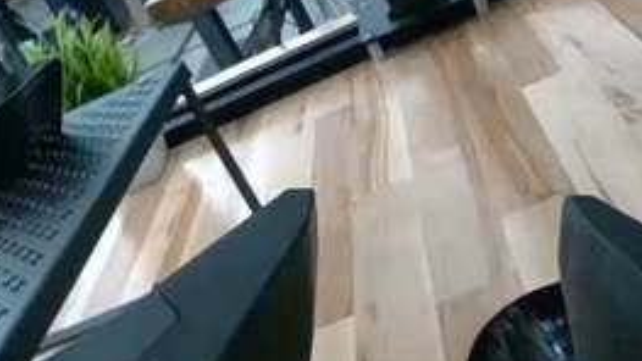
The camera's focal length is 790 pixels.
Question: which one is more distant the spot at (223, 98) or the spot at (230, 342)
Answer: The spot at (223, 98).

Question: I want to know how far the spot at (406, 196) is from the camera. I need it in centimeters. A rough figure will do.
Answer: The depth is 48 cm.

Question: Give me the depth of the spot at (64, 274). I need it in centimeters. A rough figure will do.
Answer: It's 33 cm away.

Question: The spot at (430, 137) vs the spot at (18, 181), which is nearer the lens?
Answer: The spot at (18, 181), it seems.

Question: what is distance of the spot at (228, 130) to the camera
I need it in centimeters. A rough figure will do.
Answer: Somewhere near 74 cm.

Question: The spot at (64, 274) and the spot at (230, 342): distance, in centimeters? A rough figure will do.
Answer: Somewhere around 28 cm.

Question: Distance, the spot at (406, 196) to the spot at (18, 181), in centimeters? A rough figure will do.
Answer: My estimate is 22 cm.

